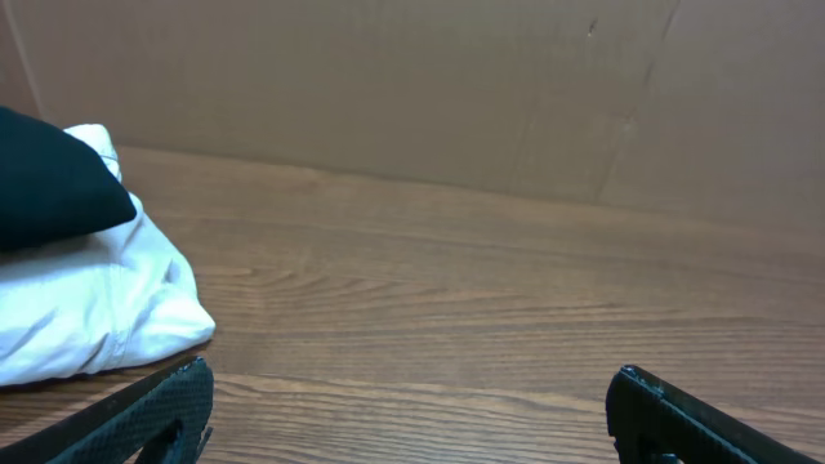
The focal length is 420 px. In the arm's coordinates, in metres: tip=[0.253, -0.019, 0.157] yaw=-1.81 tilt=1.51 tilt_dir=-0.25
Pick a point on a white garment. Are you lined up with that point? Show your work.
White garment: pixel (101, 311)
Spot straight below the gripper: below the picture
Offset right in the picture ≈ -0.170 m
Offset up in the picture ≈ 0.128 m
Picture right, in the arm's axes = (cos(yaw), sin(yaw)) = (cos(-1.81), sin(-1.81)) = (-0.237, -0.972)
Picture up, in the arm's axes = (-sin(yaw), cos(yaw)) = (0.972, -0.237)
Move = offset right × picture right + offset up × picture up = -0.170 × (-0.237, -0.972) + 0.128 × (0.972, -0.237) = (0.165, 0.135) m
New position = tip + move = (0.253, -0.019) + (0.165, 0.135) = (0.418, 0.116) m
Length of the move = √(0.165² + 0.135²) = 0.213 m
Lined up (within 0.02 m)? 0.213 ≥ 0.02, so no
